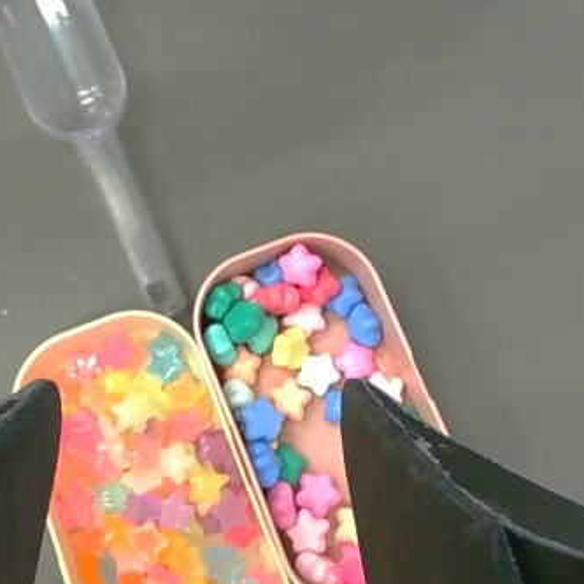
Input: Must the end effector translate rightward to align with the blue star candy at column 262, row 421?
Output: Yes.
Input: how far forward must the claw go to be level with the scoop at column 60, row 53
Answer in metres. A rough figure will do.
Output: 0.33 m.
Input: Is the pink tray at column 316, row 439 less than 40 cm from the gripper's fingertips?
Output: Yes.
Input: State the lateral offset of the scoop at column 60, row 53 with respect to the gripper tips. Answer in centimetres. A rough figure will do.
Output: Left: 10 cm.
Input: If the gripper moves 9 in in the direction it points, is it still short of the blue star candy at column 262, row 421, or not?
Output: No.
